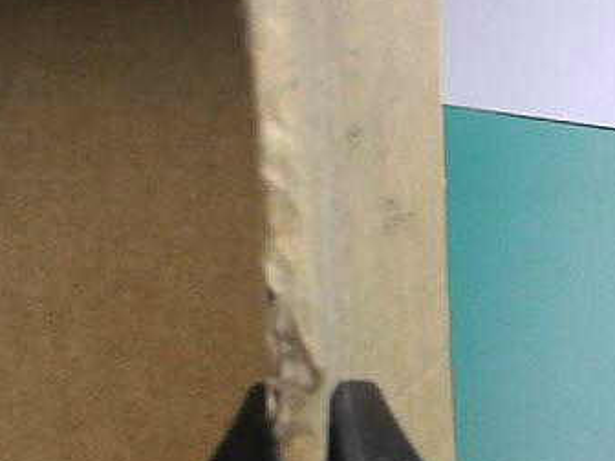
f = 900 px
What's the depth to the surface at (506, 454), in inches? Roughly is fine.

18 in

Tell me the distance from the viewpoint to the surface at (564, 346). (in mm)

483 mm

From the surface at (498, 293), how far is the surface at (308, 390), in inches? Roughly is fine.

17 in

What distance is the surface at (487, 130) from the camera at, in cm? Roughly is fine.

57 cm

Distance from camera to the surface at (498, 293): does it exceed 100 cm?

No

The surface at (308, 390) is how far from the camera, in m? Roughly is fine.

0.10 m

